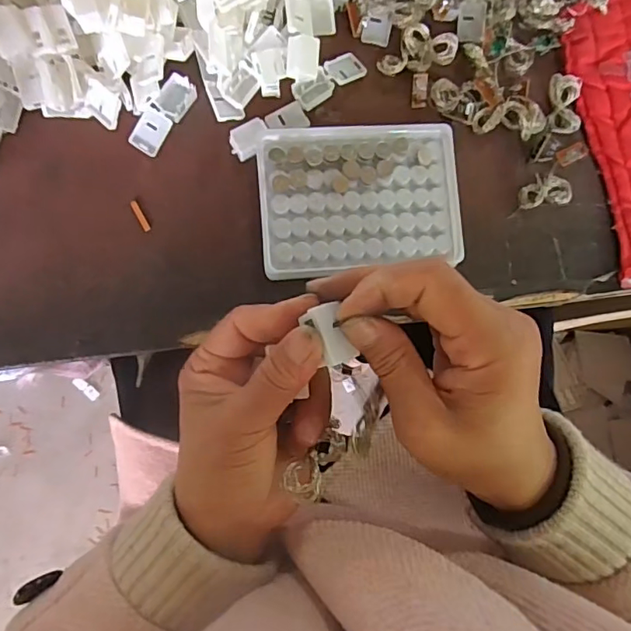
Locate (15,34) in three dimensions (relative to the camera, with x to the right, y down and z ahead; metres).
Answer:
(-0.173, -0.163, 0.299)

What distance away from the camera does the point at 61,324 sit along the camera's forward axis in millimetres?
332

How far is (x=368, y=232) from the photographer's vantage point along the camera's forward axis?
33.7 cm

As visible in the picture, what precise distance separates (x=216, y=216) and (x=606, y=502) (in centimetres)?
27.9

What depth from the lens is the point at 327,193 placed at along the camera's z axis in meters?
0.34

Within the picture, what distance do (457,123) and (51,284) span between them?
0.970 feet

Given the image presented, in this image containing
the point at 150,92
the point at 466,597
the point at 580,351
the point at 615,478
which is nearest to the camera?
the point at 466,597

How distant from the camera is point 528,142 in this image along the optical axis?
0.37 meters

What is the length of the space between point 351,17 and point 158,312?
0.25 meters

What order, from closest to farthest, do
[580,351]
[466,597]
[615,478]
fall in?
1. [466,597]
2. [615,478]
3. [580,351]

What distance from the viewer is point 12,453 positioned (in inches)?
39.13

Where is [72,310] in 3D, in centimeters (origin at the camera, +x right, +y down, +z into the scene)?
(-15.7, -0.3, 33.3)

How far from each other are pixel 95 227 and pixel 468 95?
0.891 feet

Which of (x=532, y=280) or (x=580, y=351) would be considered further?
(x=580, y=351)

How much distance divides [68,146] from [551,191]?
13.04 inches

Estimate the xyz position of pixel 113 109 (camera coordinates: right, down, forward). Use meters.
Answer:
(-0.124, -0.126, 0.317)

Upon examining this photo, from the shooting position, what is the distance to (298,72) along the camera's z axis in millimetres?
339

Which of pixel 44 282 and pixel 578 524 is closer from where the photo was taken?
pixel 578 524

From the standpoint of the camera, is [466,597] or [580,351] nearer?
[466,597]

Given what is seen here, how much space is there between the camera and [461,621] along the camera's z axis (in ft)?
0.63

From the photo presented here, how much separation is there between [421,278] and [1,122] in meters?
0.29

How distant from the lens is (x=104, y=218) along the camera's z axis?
0.34 metres

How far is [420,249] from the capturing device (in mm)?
339
